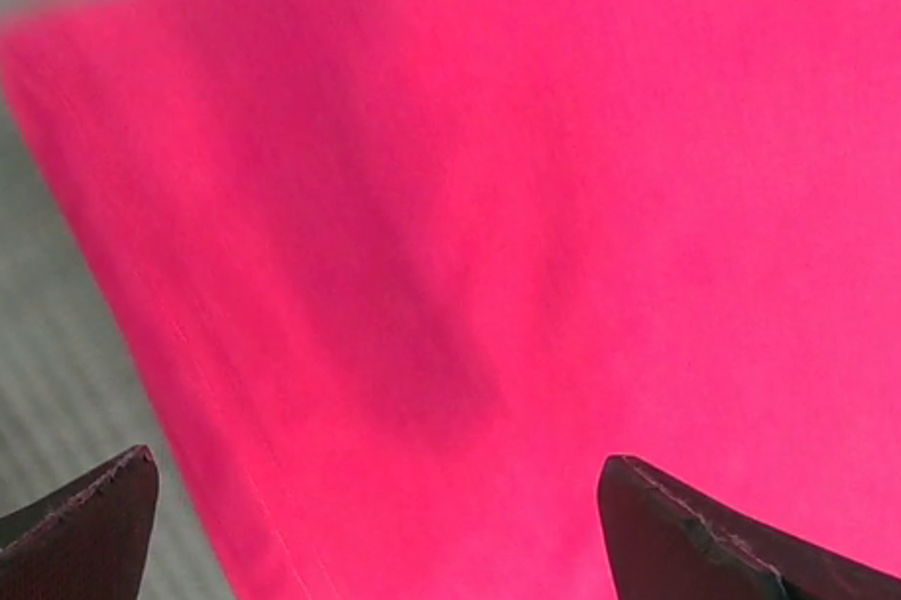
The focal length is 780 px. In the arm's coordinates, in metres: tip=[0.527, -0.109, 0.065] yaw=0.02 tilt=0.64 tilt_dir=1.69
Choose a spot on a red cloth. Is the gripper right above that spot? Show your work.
Red cloth: pixel (463, 203)
Spot straight below the gripper: (399, 400)
Gap right in the image ~ 0.015 m
Gap up in the image ~ 0.048 m
Image right, in the arm's axes = (cos(yaw), sin(yaw)) = (cos(0.02), sin(0.02)) = (1.000, 0.020)
Image up, in the arm's axes = (-sin(yaw), cos(yaw)) = (-0.020, 1.000)
Move = gap right * image right + gap up * image up = 0.015 * (1.000, 0.020) + 0.048 * (-0.020, 1.000) = (0.014, 0.048) m
New position = tip + move = (0.527, -0.109) + (0.014, 0.048) = (0.541, -0.061) m
Length of the move = sqrt(0.014**2 + 0.048**2) = 0.050 m
Lined up (within 0.02 m)? 0.050 >= 0.02, so no
